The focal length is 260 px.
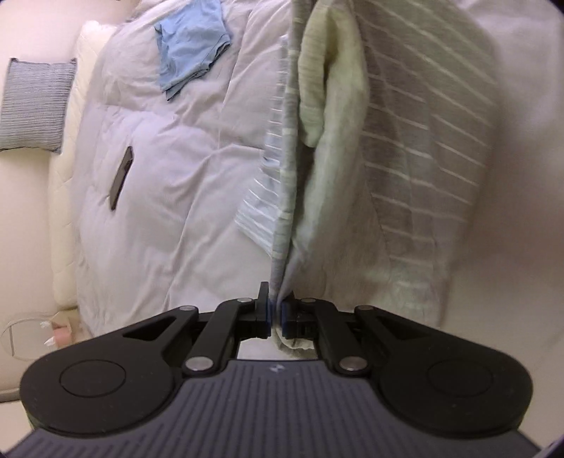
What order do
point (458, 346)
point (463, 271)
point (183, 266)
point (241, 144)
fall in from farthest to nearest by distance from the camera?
point (183, 266) > point (241, 144) > point (463, 271) > point (458, 346)

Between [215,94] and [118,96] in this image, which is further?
[118,96]

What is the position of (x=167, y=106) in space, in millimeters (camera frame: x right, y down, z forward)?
(-264, -296, 517)

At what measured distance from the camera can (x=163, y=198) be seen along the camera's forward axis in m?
0.498

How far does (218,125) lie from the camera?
1.376 feet

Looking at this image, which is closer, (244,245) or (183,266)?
(244,245)

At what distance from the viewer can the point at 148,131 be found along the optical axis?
0.510 metres

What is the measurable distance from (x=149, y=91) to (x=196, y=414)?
74.1 centimetres

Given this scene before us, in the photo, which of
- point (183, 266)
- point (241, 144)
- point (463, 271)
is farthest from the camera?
point (183, 266)

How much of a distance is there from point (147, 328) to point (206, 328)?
0.070 ft

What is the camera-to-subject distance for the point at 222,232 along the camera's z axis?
434mm

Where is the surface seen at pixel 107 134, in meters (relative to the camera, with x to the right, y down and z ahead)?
(-0.536, -0.307, 0.637)

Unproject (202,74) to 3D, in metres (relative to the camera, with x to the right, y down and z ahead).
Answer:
(-0.158, -0.318, 0.438)

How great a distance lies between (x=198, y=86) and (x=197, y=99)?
0.031 m

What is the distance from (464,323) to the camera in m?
0.219

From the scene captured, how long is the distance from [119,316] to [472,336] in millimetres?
854

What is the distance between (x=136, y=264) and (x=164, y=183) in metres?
0.224

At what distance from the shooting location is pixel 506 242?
7.35 inches

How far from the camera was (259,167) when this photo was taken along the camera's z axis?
372mm

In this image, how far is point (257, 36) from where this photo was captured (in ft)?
1.103

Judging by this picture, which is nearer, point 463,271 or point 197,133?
point 463,271

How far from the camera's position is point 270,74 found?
331mm

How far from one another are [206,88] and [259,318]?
47.7 cm
